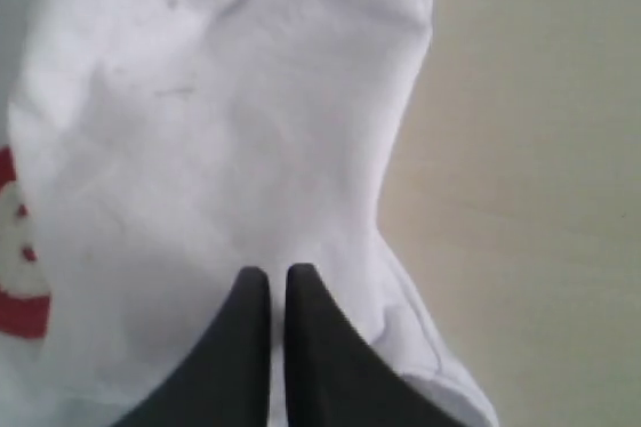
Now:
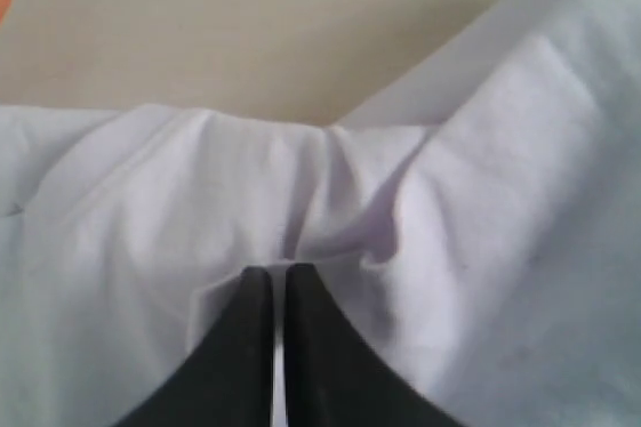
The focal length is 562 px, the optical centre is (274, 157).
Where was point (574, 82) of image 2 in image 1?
out of view
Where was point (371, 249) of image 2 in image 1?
out of view
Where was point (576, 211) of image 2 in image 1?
out of view
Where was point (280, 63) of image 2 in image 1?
out of view
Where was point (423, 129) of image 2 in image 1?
out of view
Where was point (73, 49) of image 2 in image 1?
out of view
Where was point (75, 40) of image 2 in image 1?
out of view
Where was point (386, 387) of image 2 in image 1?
on the gripper
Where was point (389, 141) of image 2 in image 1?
out of view
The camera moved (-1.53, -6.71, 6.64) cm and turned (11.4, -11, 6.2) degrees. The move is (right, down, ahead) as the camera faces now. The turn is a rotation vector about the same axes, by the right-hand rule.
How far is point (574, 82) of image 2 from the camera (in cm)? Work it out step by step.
In image 1: out of view, so can't triangulate
Estimated depth ≈ 11.9 cm
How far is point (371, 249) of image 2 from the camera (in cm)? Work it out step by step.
In image 1: out of view, so can't triangulate
Estimated depth ≈ 12.3 cm
